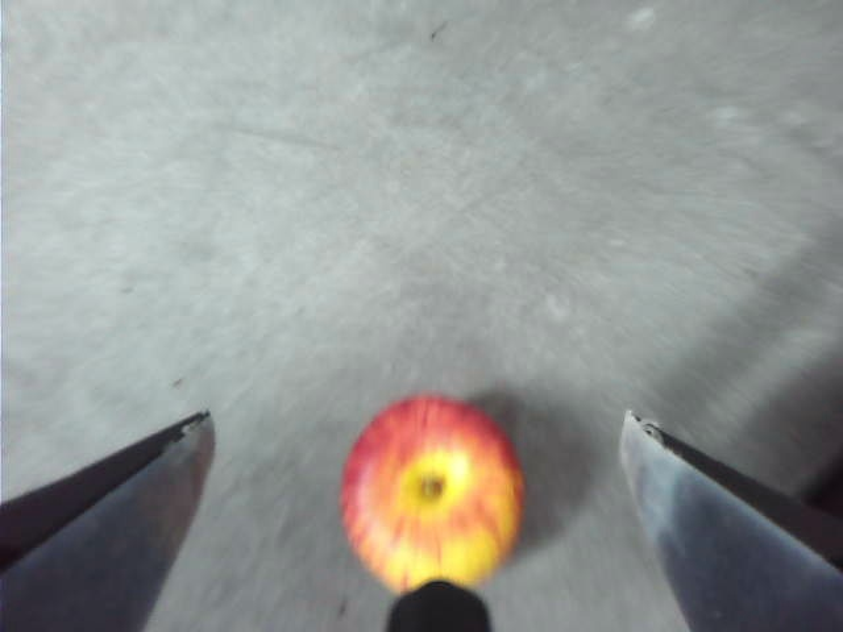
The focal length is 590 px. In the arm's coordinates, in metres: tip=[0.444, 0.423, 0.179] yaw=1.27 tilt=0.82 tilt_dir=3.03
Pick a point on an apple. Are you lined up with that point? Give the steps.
Apple: at (431, 499)
Where the gripper would land if lowered vertically: (474, 484)
Offset right in the image ≈ -0.015 m
Offset up in the image ≈ -0.005 m
Image right, in the arm's axes = (cos(yaw), sin(yaw)) = (cos(1.27), sin(1.27)) = (0.296, 0.955)
Image up, in the arm's axes = (-sin(yaw), cos(yaw)) = (-0.955, 0.296)
Move = offset right × image right + offset up × image up = -0.015 × (0.296, 0.955) + (-0.005) × (-0.955, 0.296) = (0.000, -0.016) m
Target = tip + move = (0.444, 0.423) + (0.000, -0.016) = (0.444, 0.407) m
Length of the move = √(0.000² + (-0.016)²) = 0.016 m
Lined up (within 0.02 m)? 0.016 < 0.02, so yes
